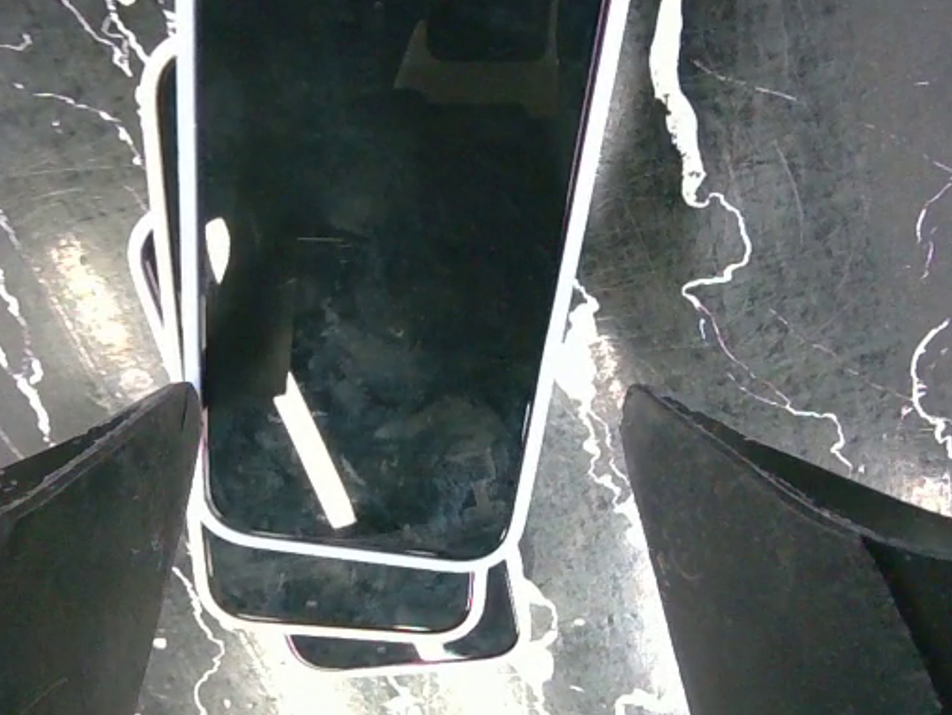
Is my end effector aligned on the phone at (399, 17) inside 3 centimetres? No.
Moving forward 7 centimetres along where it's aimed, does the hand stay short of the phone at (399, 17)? No.
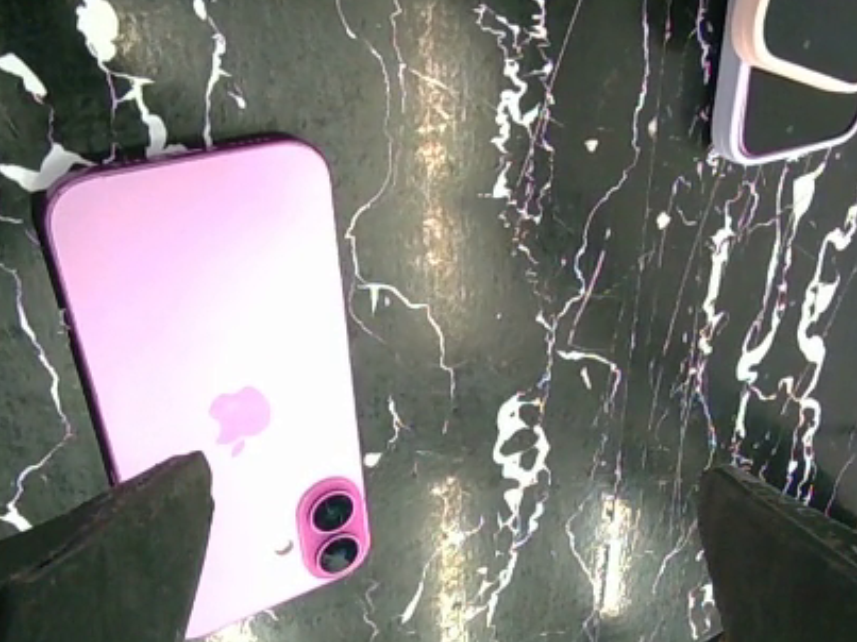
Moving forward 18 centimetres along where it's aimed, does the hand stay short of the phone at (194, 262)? No.
